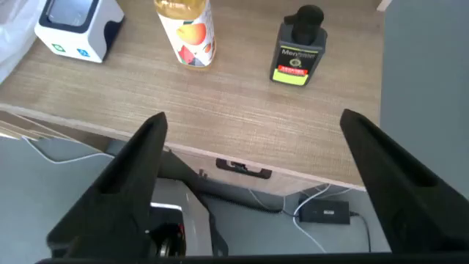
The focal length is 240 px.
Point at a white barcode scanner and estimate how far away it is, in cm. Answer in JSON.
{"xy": [72, 27], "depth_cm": 36.9}
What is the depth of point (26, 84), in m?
0.40
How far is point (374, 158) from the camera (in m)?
0.10
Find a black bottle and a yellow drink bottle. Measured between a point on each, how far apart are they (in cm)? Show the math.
Black bottle: at (297, 48), depth ≈ 30.8 cm
Yellow drink bottle: at (187, 33), depth ≈ 31.8 cm
Difference across the image ≈ 14.6 cm
Depth difference = 31.8 - 30.8 = 1.0 cm
Distance = sqrt(difference across the image^2 + depth difference^2) = sqrt(14.6^2 + 1.0^2) = 14.6 cm
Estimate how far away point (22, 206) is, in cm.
103.5
